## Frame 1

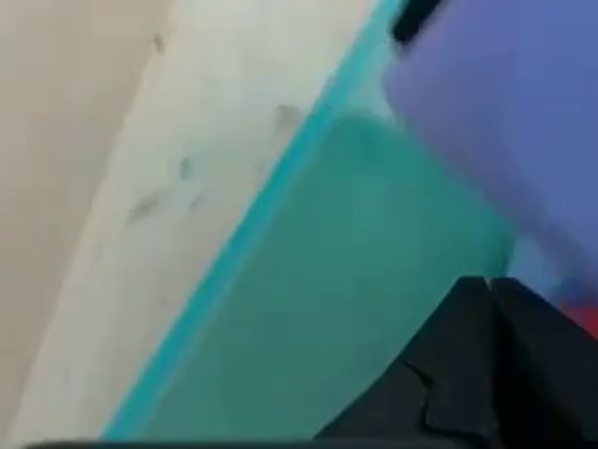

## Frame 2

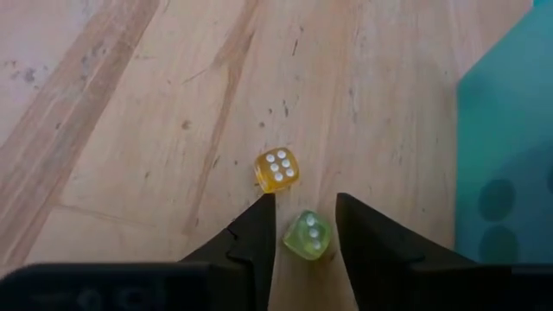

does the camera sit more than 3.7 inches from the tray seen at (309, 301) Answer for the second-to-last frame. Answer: Yes.
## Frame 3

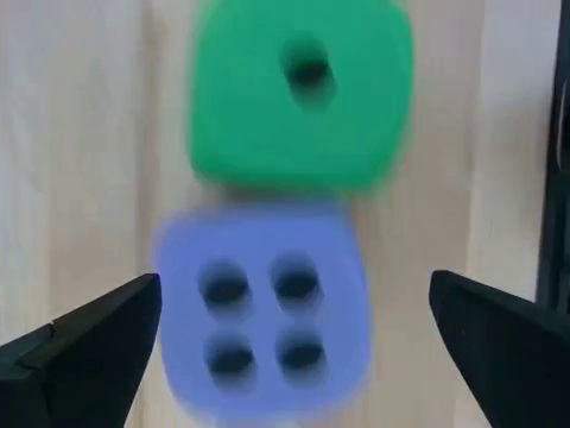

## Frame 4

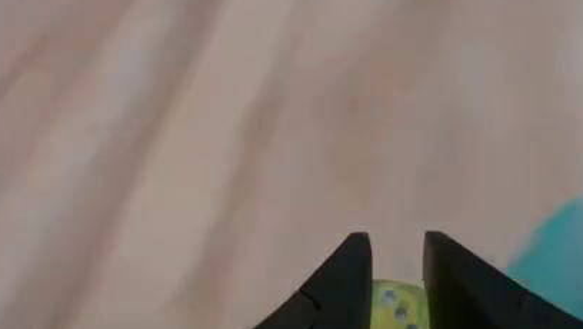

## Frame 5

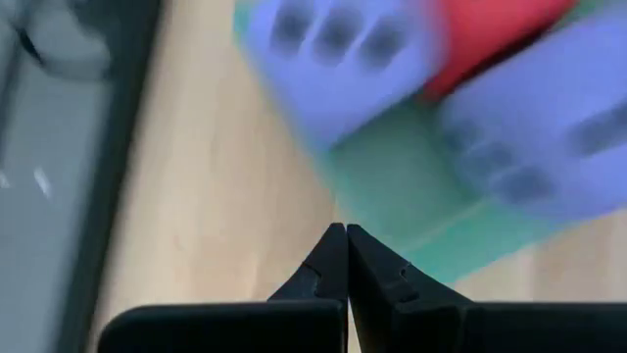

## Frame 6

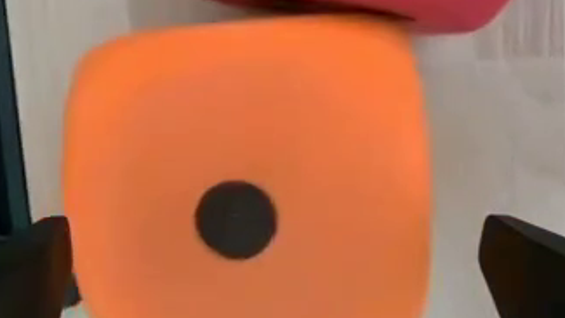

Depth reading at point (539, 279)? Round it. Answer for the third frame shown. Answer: 9 inches.
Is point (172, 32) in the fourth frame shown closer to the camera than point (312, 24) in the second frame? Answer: No.
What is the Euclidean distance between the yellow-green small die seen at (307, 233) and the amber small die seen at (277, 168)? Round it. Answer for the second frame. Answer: 1 inch.
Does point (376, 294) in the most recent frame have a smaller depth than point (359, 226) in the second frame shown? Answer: No.
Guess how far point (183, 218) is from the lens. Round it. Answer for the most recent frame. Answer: 4 inches.
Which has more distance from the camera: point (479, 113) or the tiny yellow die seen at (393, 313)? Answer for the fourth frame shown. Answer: Point (479, 113).
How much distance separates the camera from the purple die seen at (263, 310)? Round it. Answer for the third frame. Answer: 5 inches.
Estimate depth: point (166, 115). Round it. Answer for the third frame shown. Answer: 8 inches.
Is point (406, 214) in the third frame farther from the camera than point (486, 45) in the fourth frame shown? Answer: No.
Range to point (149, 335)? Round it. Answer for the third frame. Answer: 4 inches.
